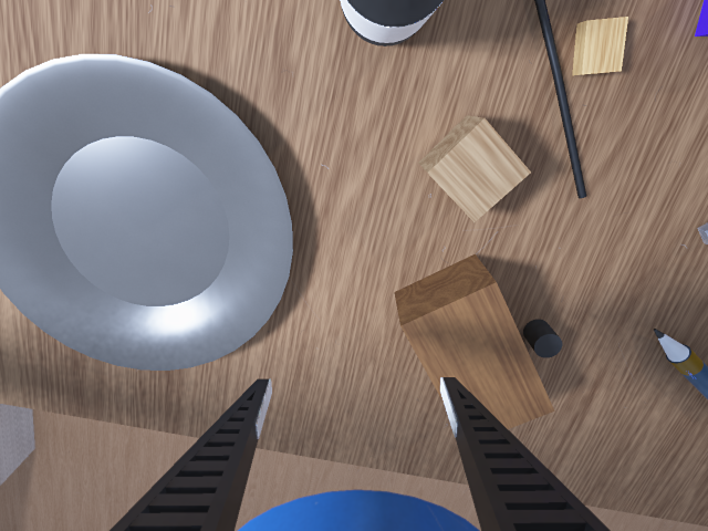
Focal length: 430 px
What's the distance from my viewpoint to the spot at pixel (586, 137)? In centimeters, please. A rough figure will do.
~24cm
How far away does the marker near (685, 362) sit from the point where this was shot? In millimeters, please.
~275mm
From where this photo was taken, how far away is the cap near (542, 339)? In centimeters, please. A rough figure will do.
~26cm
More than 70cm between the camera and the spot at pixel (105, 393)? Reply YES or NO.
NO
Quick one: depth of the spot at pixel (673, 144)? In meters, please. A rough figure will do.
~0.24m
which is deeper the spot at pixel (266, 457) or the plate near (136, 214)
the spot at pixel (266, 457)
